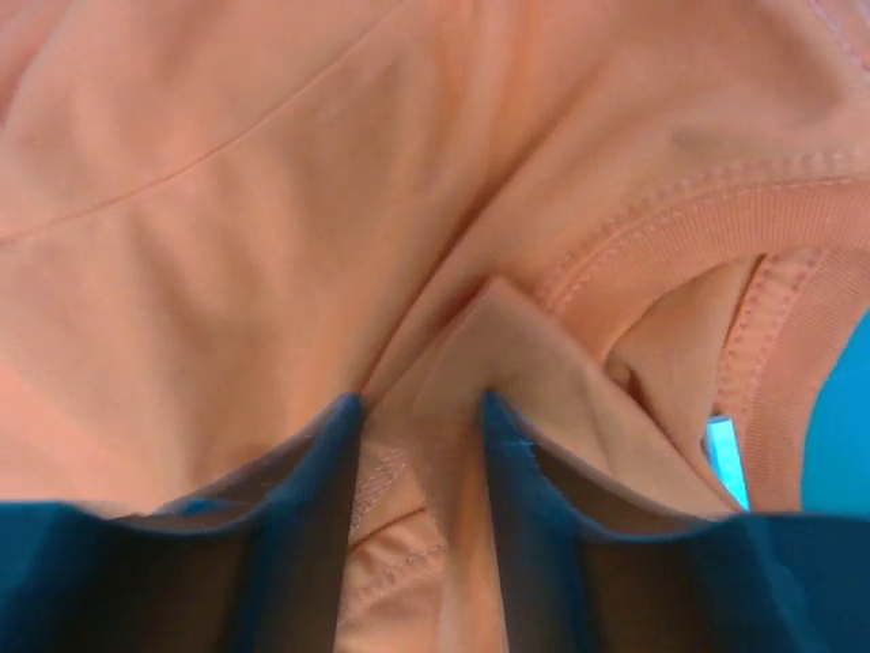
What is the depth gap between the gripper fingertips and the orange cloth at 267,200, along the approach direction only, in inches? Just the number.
1.5

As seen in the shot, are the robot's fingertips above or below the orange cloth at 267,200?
below

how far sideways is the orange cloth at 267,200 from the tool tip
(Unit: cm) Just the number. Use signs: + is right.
-4.1

